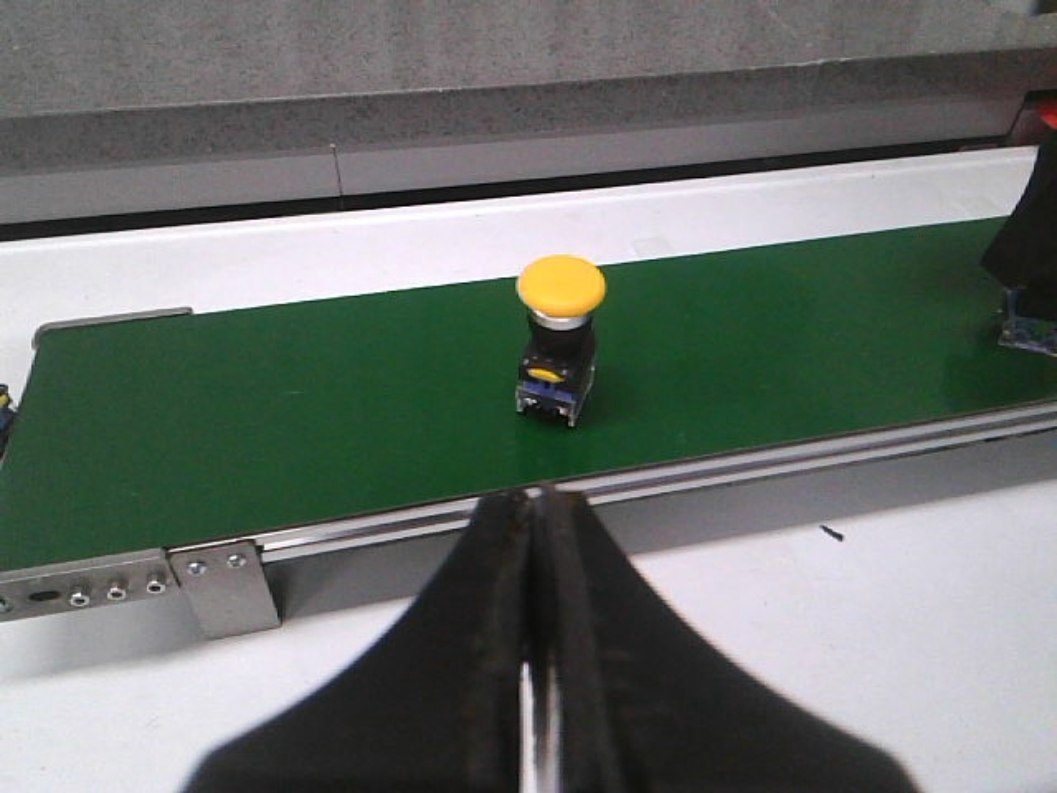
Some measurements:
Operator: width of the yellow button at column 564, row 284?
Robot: roughly 37 mm
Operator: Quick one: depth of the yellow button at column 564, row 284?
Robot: Close to 341 mm.
